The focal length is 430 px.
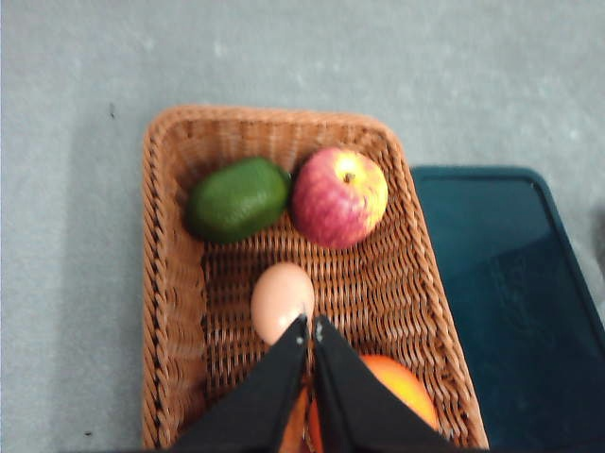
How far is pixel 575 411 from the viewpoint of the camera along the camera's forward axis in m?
0.36

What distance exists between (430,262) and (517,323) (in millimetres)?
128

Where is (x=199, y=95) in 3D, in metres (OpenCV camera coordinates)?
(-0.106, -0.121, 0.399)

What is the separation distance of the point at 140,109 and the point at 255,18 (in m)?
0.17

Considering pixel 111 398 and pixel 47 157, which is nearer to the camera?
pixel 111 398

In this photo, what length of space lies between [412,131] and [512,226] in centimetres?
13.8

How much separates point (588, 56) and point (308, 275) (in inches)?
21.24

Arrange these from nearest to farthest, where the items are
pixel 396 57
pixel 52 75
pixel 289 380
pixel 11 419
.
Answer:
1. pixel 289 380
2. pixel 11 419
3. pixel 52 75
4. pixel 396 57

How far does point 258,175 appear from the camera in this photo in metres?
0.30

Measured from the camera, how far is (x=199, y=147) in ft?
1.08

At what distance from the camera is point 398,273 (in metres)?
0.33

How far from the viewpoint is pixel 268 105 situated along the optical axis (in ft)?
1.36

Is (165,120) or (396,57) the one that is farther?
(396,57)

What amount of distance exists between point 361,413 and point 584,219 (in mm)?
474

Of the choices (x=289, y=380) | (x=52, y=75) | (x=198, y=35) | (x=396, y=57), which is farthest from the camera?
(x=396, y=57)

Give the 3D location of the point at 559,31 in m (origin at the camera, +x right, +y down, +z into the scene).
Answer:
(0.343, -0.273, 0.605)

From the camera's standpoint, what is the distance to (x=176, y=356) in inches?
9.92

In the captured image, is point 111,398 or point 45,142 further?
point 45,142

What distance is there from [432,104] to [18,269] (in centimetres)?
41.3

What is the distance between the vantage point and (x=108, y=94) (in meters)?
0.38

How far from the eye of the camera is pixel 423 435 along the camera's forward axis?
2.81 inches

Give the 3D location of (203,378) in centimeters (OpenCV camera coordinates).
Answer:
(-7.4, 10.2, 28.7)

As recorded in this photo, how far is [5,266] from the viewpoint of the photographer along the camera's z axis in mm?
297
